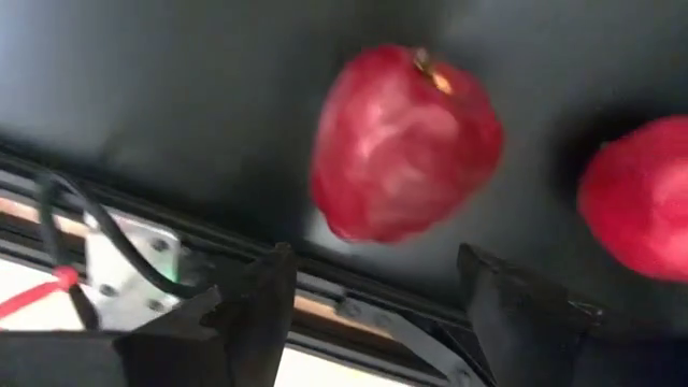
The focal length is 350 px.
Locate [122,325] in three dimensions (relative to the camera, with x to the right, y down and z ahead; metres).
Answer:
(-0.165, 0.094, 0.252)

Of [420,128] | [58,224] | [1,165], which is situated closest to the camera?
[420,128]

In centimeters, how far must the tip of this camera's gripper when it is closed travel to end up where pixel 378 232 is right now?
3.4

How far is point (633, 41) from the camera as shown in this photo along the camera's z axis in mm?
148

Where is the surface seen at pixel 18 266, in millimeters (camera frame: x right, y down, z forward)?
(-228, 48, 239)

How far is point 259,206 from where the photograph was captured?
8.26 inches

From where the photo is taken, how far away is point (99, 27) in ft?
0.535

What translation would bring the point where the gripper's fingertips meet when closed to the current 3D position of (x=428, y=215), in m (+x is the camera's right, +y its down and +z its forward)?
(0.021, -0.012, 0.026)

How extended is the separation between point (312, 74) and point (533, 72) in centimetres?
10.2

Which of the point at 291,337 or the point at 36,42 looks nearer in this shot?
the point at 36,42

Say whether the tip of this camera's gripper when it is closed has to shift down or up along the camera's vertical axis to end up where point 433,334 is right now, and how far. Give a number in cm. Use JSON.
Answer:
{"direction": "down", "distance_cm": 6.4}

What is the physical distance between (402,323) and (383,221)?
100 millimetres

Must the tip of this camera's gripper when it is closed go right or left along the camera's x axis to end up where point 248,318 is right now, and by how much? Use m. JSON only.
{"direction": "left", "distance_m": 0.029}

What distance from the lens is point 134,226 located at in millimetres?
197

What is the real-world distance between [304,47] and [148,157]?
0.367ft

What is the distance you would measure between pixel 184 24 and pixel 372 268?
0.171m

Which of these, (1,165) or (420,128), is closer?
(420,128)

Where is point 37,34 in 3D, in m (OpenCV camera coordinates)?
(-0.150, -0.078, 0.167)

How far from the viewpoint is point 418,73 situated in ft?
0.382

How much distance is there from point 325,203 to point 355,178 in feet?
0.077

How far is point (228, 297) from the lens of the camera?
0.227 feet

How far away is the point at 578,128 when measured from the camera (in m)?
0.170

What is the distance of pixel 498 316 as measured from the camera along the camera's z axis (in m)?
0.082

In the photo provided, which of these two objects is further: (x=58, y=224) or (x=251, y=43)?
(x=58, y=224)

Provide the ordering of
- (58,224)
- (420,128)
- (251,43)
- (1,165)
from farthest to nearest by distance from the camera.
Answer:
(58,224) > (1,165) > (251,43) > (420,128)

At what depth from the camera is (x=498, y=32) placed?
0.494 ft

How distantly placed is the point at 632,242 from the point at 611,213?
13 millimetres
